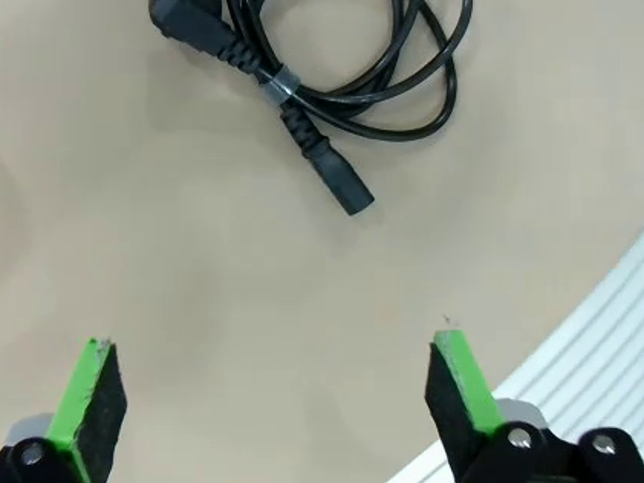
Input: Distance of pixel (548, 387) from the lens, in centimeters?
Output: 52.0
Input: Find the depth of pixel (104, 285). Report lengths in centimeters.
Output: 28.1
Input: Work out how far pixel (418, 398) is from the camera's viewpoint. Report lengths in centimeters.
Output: 32.7
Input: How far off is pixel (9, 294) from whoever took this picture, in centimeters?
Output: 27.1
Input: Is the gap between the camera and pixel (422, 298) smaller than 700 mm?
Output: yes
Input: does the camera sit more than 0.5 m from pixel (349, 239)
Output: no
